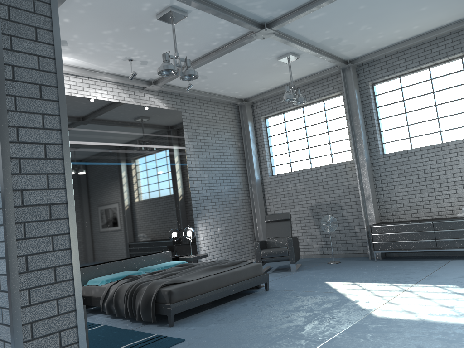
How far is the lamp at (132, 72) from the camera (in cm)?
682.9
